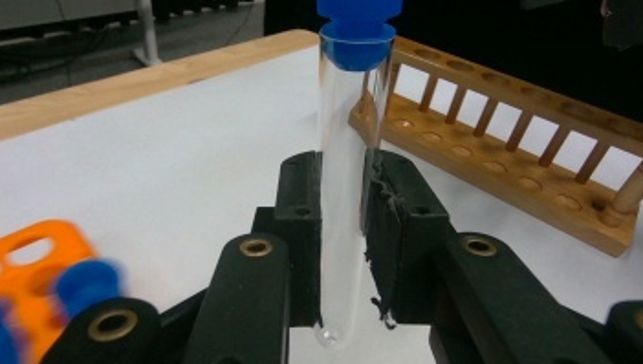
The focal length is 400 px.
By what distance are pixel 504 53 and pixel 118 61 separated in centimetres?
155.7

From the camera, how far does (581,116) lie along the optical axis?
11.11 inches

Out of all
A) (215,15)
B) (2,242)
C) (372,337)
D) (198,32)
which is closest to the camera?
(2,242)

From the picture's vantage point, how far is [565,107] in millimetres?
289

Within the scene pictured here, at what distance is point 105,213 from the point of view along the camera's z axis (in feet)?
0.868

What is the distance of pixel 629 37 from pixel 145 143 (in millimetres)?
320

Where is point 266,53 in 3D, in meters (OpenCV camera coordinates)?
(-0.077, -0.179, 0.545)

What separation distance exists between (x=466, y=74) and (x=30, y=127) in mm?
388

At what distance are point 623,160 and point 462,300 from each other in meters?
0.449

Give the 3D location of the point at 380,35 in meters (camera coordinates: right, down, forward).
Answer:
(0.009, -0.023, 0.063)

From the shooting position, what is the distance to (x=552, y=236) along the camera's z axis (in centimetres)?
31.0

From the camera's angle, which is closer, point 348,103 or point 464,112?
point 348,103

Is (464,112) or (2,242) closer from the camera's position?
(2,242)

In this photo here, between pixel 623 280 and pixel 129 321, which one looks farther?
pixel 623 280

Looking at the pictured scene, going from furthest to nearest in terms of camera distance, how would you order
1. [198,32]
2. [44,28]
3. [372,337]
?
1. [198,32]
2. [44,28]
3. [372,337]

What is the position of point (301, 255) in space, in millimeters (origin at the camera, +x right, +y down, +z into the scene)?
(-4, 15, 79)

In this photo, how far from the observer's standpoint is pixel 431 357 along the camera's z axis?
22.1 centimetres

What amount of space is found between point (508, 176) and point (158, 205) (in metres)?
0.278

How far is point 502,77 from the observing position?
313 mm

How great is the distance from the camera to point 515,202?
1.078ft

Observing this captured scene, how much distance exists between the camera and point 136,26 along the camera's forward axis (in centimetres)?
199.9

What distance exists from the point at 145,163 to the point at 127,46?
1826mm

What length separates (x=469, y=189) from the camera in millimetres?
341
